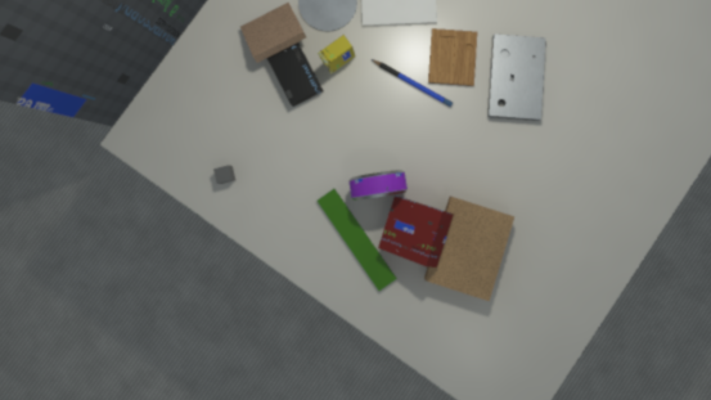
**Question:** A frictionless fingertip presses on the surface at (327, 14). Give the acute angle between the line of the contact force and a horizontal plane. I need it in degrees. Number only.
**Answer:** 90

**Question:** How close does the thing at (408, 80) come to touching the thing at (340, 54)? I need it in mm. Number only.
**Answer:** 25

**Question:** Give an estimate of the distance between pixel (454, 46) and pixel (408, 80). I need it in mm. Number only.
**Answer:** 92

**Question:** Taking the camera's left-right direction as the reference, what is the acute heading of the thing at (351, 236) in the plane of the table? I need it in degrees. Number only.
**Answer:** 55

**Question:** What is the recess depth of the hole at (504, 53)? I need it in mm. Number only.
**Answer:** 5

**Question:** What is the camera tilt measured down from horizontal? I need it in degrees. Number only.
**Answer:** 86

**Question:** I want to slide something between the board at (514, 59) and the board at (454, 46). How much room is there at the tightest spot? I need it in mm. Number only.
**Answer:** 24

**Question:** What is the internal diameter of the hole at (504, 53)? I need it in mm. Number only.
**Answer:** 15

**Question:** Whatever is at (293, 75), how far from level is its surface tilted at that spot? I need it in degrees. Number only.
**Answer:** 0

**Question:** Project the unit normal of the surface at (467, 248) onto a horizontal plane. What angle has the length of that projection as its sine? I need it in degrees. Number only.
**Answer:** 0

